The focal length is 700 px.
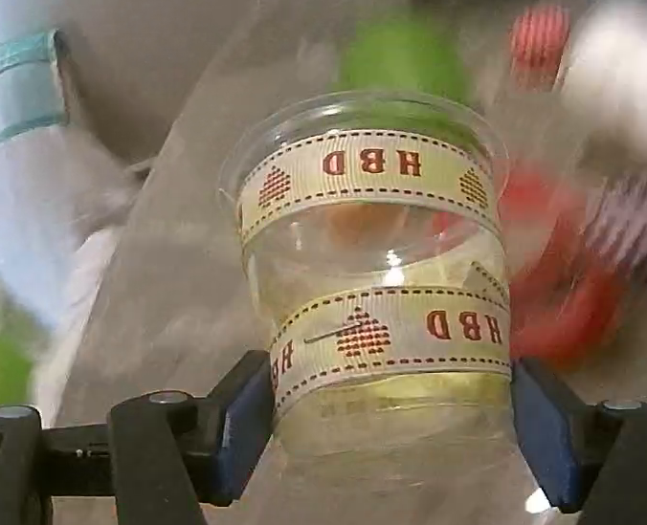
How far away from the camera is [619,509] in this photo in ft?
0.225

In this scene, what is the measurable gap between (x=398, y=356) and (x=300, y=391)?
19 mm

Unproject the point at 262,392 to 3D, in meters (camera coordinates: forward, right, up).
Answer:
(0.127, -0.011, -0.023)

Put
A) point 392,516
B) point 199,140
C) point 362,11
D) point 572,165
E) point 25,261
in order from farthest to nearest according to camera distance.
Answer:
point 25,261, point 362,11, point 199,140, point 572,165, point 392,516

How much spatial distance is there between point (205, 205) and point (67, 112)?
492 millimetres

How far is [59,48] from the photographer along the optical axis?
33.56 inches

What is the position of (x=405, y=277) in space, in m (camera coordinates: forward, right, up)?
(0.129, 0.015, -0.003)

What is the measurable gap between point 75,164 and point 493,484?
0.757m

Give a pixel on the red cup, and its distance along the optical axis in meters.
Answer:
[561,275], 0.258 meters

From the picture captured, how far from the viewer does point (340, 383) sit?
125mm

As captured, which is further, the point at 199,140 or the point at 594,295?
the point at 199,140

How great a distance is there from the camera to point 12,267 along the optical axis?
0.970 metres

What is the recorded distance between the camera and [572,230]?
246 mm

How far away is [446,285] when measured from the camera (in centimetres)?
13.0

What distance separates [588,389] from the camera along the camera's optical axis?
10.11 inches

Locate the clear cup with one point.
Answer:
(379, 271)

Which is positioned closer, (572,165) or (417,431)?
(417,431)

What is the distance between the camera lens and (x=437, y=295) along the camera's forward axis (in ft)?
0.422

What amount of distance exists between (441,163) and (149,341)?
28.0cm
